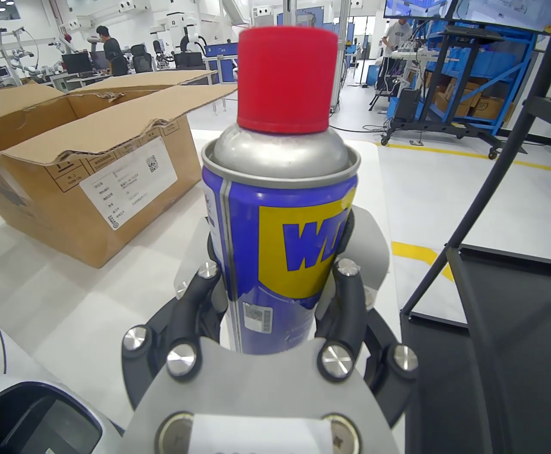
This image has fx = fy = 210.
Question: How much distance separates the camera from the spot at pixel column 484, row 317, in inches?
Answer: About 14.2 inches.

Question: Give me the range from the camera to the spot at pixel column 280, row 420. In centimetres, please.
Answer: Around 4.7 centimetres.

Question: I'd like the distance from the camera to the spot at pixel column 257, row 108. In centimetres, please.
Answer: It's roughly 6.6 centimetres from the lens.

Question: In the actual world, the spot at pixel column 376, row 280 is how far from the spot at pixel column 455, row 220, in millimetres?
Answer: Just about 1543 millimetres.

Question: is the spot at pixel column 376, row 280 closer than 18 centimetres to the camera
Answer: Yes

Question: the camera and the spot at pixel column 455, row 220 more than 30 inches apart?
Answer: Yes

